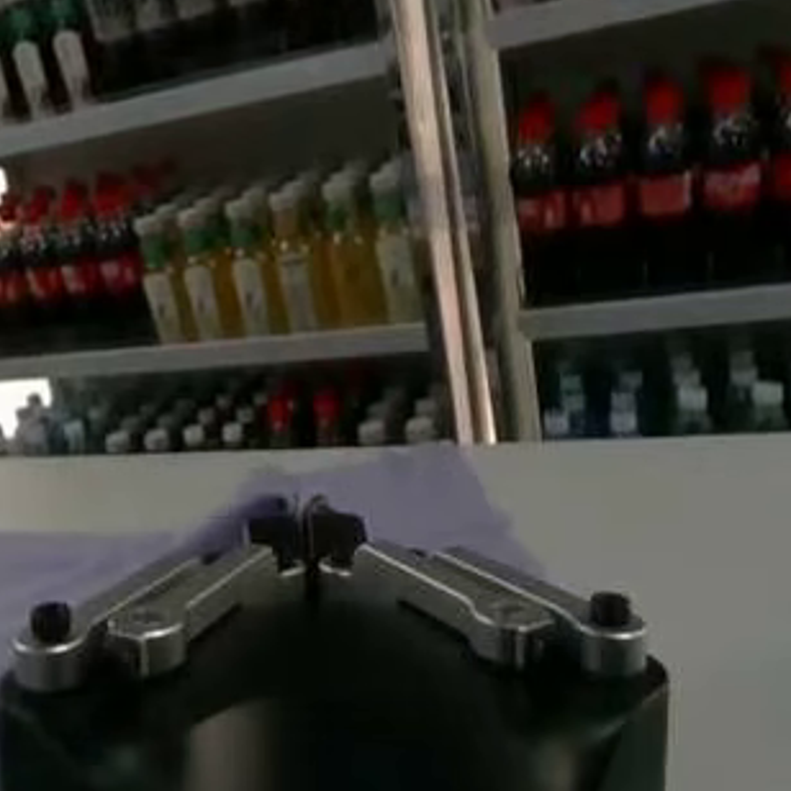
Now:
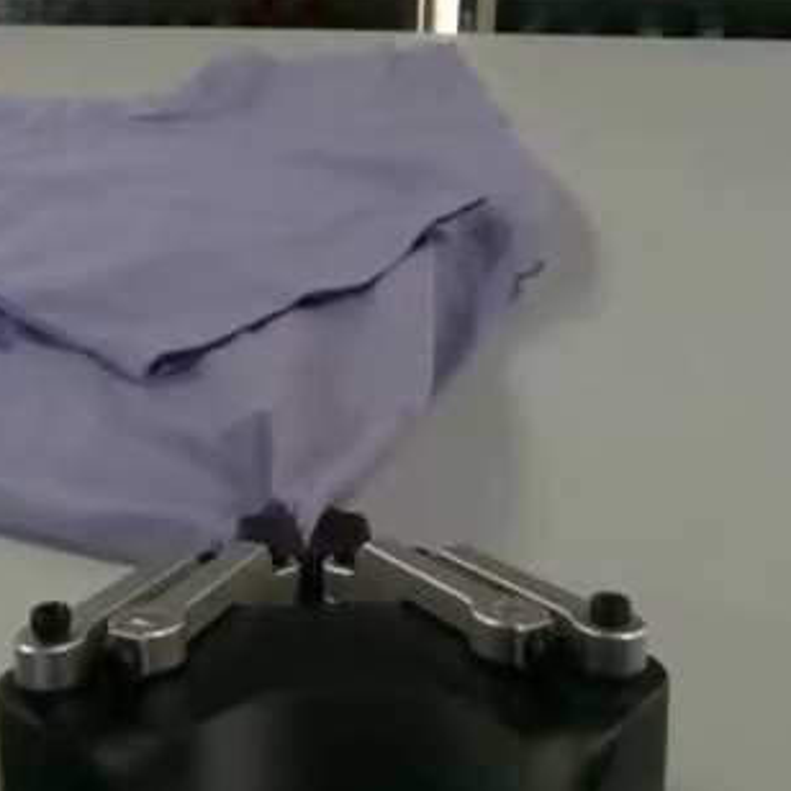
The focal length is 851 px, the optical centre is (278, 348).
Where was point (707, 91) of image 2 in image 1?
[704, 508]
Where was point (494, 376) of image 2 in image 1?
out of view
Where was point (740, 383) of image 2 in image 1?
out of view
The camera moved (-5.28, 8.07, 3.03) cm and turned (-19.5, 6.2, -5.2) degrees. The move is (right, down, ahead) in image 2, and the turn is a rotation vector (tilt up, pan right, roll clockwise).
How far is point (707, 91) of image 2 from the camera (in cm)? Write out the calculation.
Match in image 1: (704, 508)
Lens distortion: small
With the camera's turn undone = (704, 508) rotated by (19.5, -6.2, 5.2) degrees = (587, 247)
Disparity in y = 247 − 91 = 156 px
Pixels from centre = 247 − 348 = -101 px
Depth = (focal length × move down − pixels from centre × move ahead) ÷ disparity = (851 × 8.07 − (-101) × 3.03) ÷ 156 = (6867.57 − (-306.03)) ÷ 156 = 7173.6 ÷ 156 = 46.0 cm
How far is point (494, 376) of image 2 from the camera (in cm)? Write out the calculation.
Match in image 1: out of view, so can't triangulate
Depth by eye ≈ 28.8 cm
